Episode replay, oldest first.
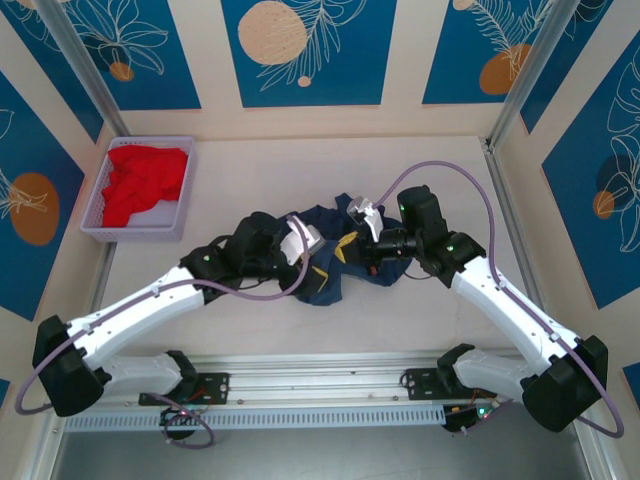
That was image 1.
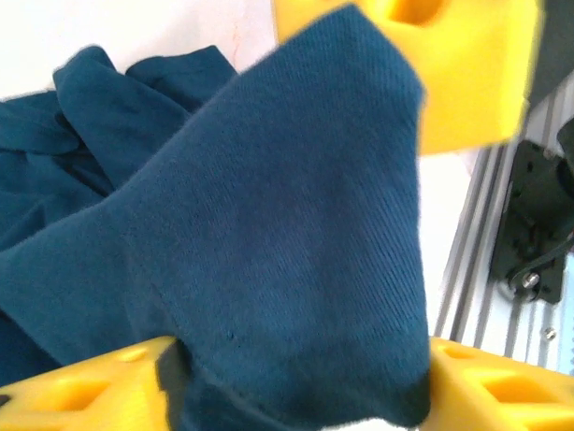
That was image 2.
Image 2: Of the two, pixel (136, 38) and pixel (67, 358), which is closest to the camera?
pixel (67, 358)
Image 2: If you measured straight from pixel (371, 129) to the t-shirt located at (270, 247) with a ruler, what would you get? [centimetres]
3.1cm
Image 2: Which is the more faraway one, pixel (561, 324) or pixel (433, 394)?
pixel (561, 324)
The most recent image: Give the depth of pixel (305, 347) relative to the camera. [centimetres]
7.9cm
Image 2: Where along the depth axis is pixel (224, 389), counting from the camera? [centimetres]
9.0cm
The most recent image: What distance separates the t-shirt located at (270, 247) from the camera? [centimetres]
7.6cm
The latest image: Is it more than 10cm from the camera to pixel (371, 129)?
no
